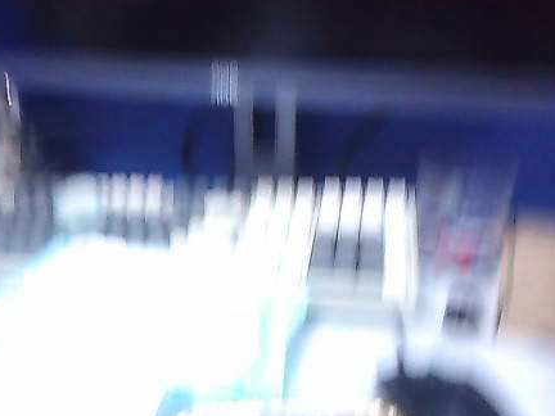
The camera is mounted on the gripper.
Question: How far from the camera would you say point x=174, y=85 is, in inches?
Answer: 18.9 in.

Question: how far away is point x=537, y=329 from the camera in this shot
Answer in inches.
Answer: Somewhere near 17.1 in.

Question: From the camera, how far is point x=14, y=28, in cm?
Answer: Somewhere near 50.4 cm.

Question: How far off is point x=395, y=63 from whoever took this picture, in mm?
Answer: The depth is 422 mm.

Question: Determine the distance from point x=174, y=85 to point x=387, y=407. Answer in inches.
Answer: approx 11.7 in

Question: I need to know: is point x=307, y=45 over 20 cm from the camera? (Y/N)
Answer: Y

